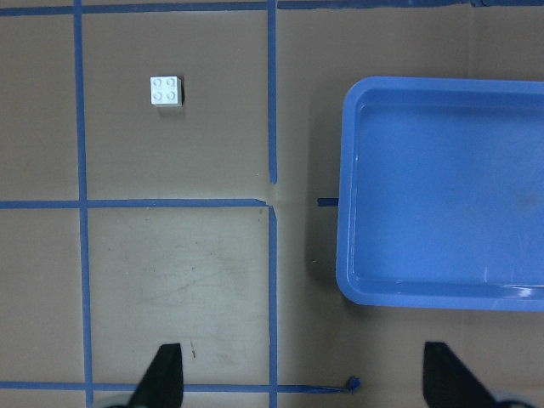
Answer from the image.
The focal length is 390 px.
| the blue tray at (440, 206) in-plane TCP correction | right 190 mm, up 20 mm |
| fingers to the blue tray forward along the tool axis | 331 mm |
